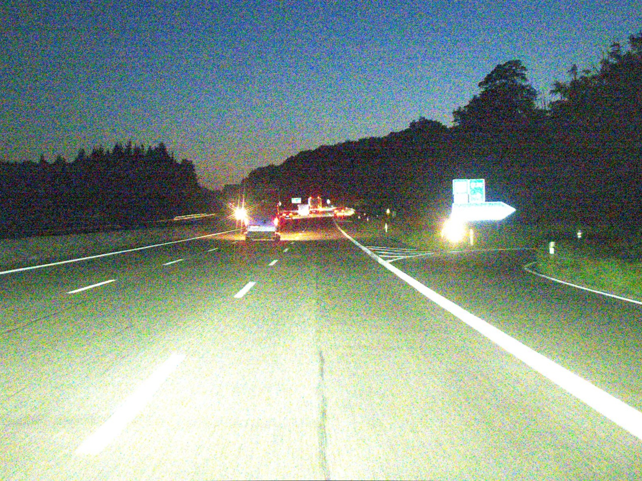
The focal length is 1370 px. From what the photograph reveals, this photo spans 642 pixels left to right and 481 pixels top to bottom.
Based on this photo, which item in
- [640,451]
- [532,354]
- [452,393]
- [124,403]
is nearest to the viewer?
[640,451]

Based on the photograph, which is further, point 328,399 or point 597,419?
point 328,399

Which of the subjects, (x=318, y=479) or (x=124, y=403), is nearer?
(x=318, y=479)

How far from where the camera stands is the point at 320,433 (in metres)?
9.84

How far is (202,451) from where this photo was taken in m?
9.04

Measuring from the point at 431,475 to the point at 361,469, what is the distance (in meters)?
0.46

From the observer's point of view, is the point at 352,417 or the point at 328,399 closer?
the point at 352,417

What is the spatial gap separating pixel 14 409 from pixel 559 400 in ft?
15.0

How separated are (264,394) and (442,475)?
4006 millimetres

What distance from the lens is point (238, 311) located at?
2275 centimetres

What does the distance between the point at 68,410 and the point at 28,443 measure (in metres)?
1.60

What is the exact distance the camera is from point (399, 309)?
23.5 meters

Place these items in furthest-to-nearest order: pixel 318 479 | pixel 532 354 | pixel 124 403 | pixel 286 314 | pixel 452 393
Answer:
1. pixel 286 314
2. pixel 532 354
3. pixel 452 393
4. pixel 124 403
5. pixel 318 479

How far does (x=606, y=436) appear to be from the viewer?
9834 mm

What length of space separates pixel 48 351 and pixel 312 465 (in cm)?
782

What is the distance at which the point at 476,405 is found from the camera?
1148 cm

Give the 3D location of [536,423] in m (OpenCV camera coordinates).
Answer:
(1.64, 1.38, 10.45)

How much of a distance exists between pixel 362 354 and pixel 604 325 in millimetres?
5988

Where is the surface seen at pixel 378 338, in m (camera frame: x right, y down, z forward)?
(0.73, 1.25, 17.64)

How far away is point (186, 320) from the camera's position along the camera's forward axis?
2050 centimetres

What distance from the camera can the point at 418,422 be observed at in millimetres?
10356

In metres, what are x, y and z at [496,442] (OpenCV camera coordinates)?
(1.21, 1.39, 9.50)

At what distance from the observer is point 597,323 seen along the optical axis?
20.3 meters
